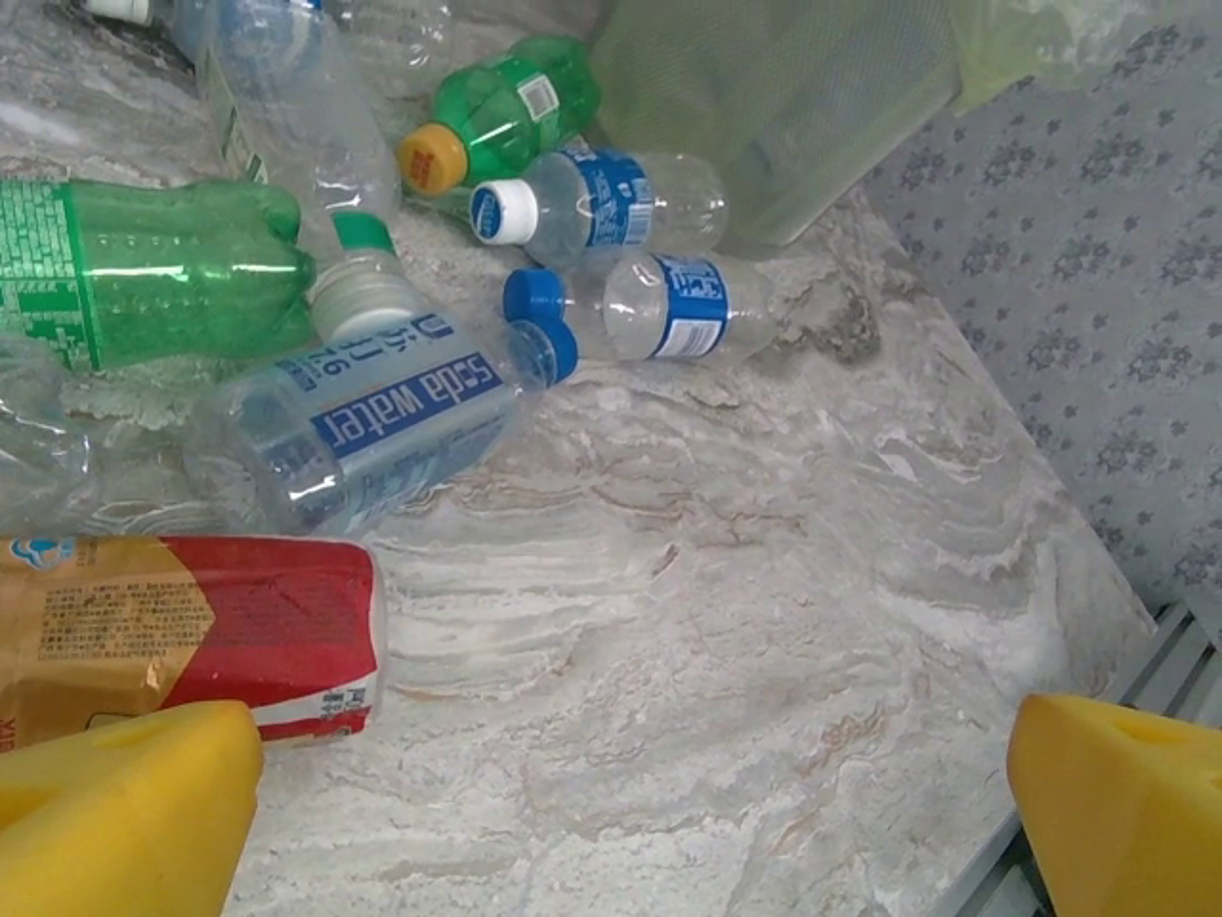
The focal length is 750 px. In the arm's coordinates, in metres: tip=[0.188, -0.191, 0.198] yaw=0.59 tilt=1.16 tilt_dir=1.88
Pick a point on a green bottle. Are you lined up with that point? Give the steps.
Green bottle: pixel (125, 276)
Spot straight below the gripper: (298, 893)
Error right in the picture: about -0.104 m
Error up in the picture: about 0.152 m
Picture right, in the arm's axes = (cos(yaw), sin(yaw)) = (cos(0.59), sin(0.59)) = (0.831, 0.556)
Picture up, in the arm's axes = (-sin(yaw), cos(yaw)) = (-0.556, 0.831)
Move = error right * picture right + error up * picture up = -0.104 * (0.831, 0.556) + 0.152 * (-0.556, 0.831) = (-0.171, 0.068) m
Goal = tip + move = (0.188, -0.191) + (-0.171, 0.068) = (0.017, -0.123) m
Length of the move = sqrt((-0.171)^2 + 0.068^2) = 0.184 m
Lined up (within 0.02 m)? 0.184 >= 0.02, so no
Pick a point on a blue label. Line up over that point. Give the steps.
Blue label: pixel (617, 186)
Spot straight below the gripper: (298, 893)
Error right in the picture: about 0.064 m
Error up in the picture: about 0.315 m
Picture right, in the arm's axes = (cos(yaw), sin(yaw)) = (cos(0.59), sin(0.59)) = (0.831, 0.556)
Picture up, in the arm's axes = (-sin(yaw), cos(yaw)) = (-0.556, 0.831)
Move = error right * picture right + error up * picture up = 0.064 * (0.831, 0.556) + 0.315 * (-0.556, 0.831) = (-0.122, 0.297) m
Goal = tip + move = (0.188, -0.191) + (-0.122, 0.297) = (0.066, 0.106) m
Length of the move = sqrt((-0.122)^2 + 0.297^2) = 0.321 m
Lined up before the move (within 0.02 m)? 0.321 >= 0.02, so no
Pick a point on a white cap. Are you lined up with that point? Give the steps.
White cap: pixel (503, 205)
Spot straight below the gripper: (298, 893)
Error right in the picture: about 0.012 m
Error up in the picture: about 0.283 m
Picture right, in the arm's axes = (cos(yaw), sin(yaw)) = (cos(0.59), sin(0.59)) = (0.831, 0.556)
Picture up, in the arm's axes = (-sin(yaw), cos(yaw)) = (-0.556, 0.831)
Move = error right * picture right + error up * picture up = 0.012 * (0.831, 0.556) + 0.283 * (-0.556, 0.831) = (-0.147, 0.242) m
Goal = tip + move = (0.188, -0.191) + (-0.147, 0.242) = (0.041, 0.051) m
Length of the move = sqrt((-0.147)^2 + 0.242^2) = 0.283 m
Lined up (within 0.02 m)? 0.283 >= 0.02, so no
